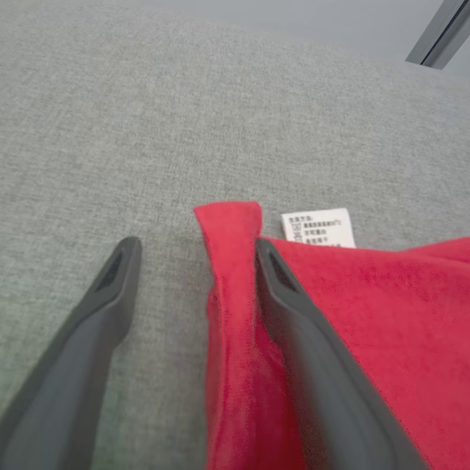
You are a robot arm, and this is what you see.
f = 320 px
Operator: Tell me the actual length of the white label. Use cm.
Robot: I'd put the white label at 2.7 cm.
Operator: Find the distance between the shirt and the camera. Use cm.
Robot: I'd say 10.3 cm.
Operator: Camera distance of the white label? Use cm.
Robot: It's 12.4 cm away.
